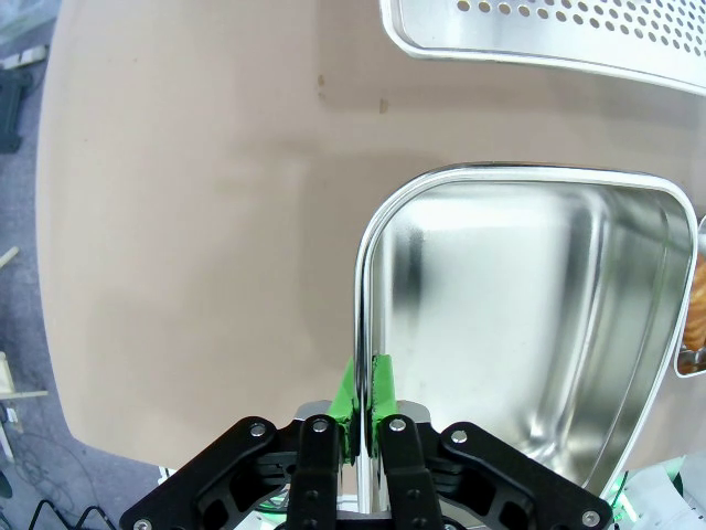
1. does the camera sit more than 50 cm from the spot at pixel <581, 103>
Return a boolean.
False
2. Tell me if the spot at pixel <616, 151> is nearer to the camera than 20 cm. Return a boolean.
False
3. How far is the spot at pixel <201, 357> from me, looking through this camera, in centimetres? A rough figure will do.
Around 37 cm
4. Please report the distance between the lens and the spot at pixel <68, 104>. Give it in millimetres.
Around 320 mm
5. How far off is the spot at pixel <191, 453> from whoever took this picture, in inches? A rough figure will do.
Around 16 in
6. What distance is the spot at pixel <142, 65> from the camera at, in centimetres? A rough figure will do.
Around 31 cm
